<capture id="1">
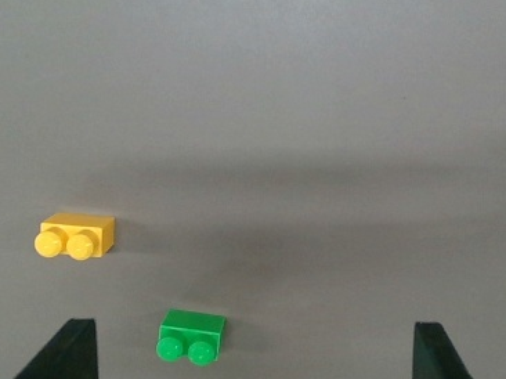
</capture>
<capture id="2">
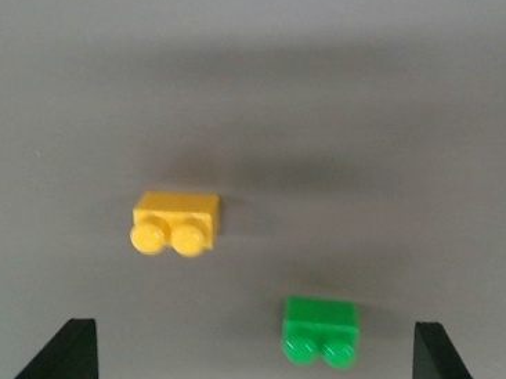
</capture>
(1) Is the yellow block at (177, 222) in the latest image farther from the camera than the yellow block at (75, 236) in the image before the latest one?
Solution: no
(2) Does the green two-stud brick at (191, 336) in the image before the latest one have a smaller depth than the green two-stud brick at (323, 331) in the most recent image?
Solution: no
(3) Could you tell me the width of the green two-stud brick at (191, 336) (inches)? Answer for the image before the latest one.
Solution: 2.6
